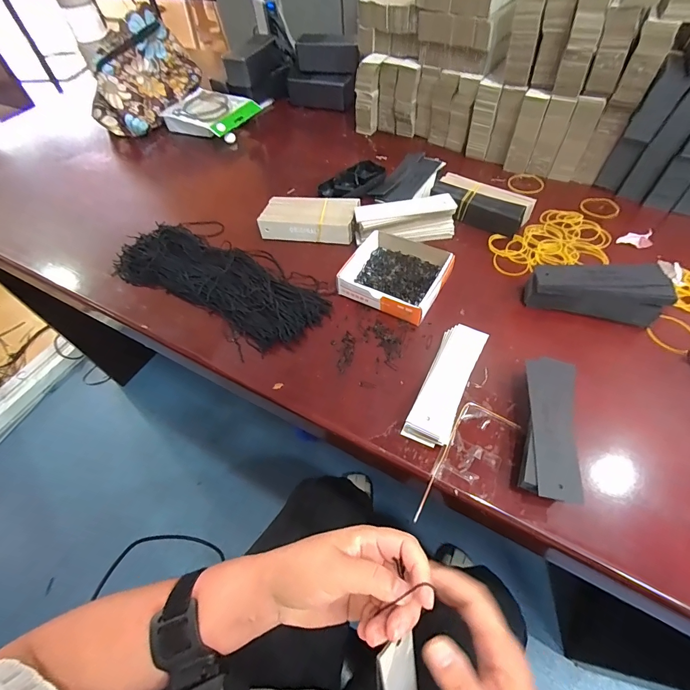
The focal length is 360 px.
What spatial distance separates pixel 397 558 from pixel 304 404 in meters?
0.163

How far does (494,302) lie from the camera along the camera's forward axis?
427 millimetres

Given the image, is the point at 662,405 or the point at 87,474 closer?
the point at 662,405

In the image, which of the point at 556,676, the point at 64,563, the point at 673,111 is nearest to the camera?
the point at 673,111

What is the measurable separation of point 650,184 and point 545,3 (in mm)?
267

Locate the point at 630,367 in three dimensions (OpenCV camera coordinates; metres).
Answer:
(0.292, 0.023, 0.372)

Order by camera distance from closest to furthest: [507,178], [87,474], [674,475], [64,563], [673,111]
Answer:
[674,475] → [673,111] → [507,178] → [64,563] → [87,474]

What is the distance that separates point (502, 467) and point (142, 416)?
115.9 centimetres

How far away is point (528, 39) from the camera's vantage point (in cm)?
47.2

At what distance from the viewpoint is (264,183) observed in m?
0.841

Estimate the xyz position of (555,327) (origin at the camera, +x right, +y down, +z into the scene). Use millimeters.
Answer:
(234, -19, 405)

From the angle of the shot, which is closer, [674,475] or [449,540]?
[674,475]

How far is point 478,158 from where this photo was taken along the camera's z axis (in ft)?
1.984

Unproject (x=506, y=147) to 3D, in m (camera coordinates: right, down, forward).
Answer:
(0.253, -0.310, 0.571)

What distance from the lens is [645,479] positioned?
0.316 metres

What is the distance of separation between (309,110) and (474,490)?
776 millimetres

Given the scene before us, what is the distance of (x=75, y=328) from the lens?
46.25 inches

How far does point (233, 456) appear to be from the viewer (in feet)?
3.578

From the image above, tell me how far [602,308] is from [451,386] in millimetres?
196

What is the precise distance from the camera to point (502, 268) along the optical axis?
1.496ft

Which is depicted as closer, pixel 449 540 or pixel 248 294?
pixel 248 294

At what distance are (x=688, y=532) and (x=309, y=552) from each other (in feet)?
0.966

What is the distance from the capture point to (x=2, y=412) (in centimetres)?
112.7
